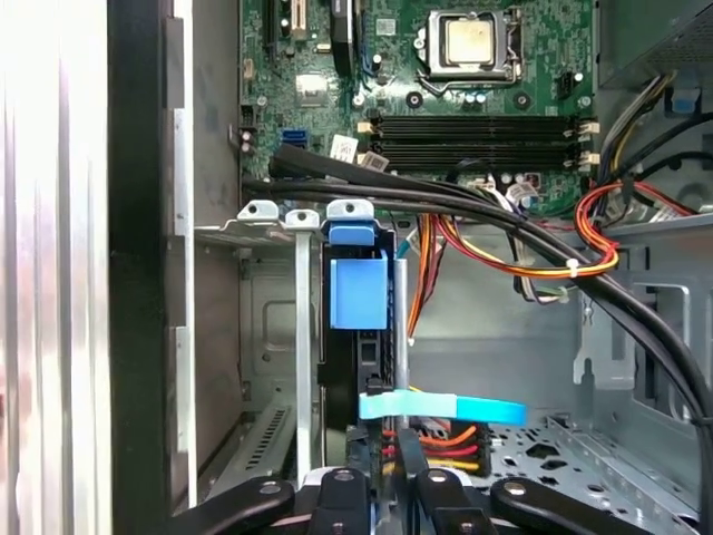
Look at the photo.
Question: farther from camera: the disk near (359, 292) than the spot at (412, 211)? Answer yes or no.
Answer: No

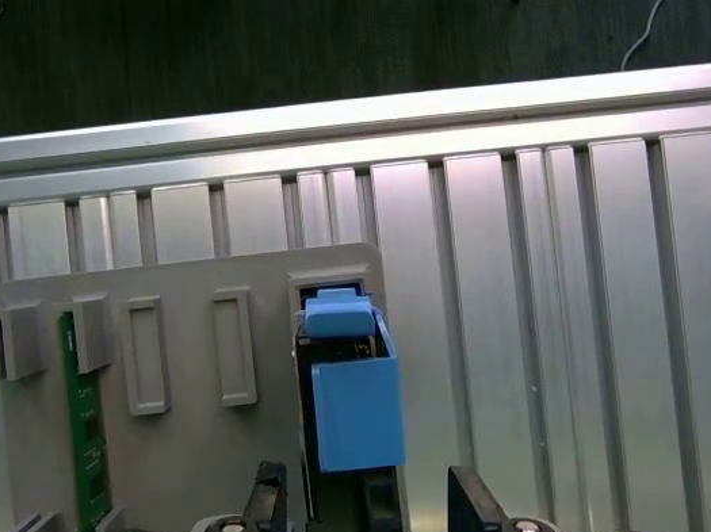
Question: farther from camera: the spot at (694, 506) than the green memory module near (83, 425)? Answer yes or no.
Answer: Yes

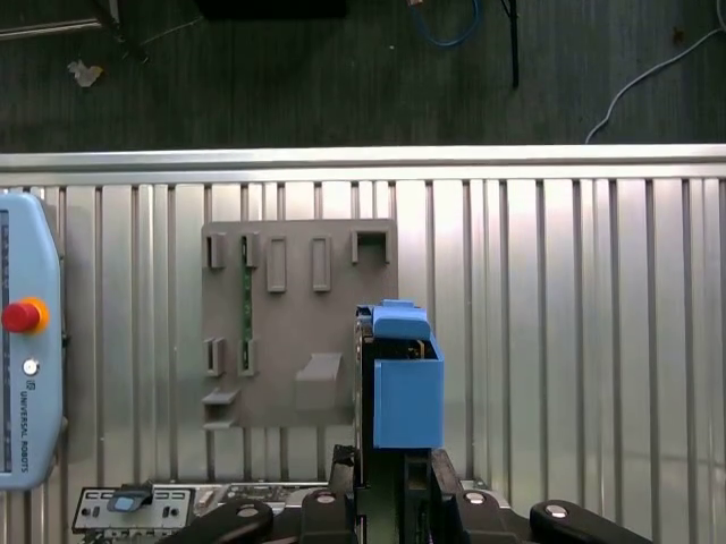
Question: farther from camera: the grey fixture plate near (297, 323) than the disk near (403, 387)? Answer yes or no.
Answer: Yes

